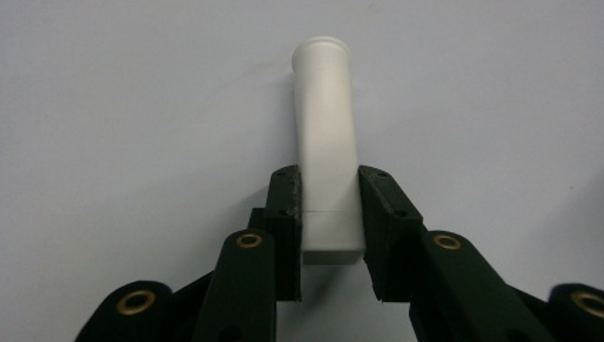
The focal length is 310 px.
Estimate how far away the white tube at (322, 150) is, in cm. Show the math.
True size ≈ 1.8 cm
Edge pixels: (300, 152), (355, 149)
Size in the image = √((355 - 300)² + (152 - 149)²) = 55 px
Distance from the camera = focal length · true size / size in the image = 310 · 1.8 / 55 = 10.1 cm
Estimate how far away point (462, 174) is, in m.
0.134
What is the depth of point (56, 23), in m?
0.175
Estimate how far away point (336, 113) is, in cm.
10.6
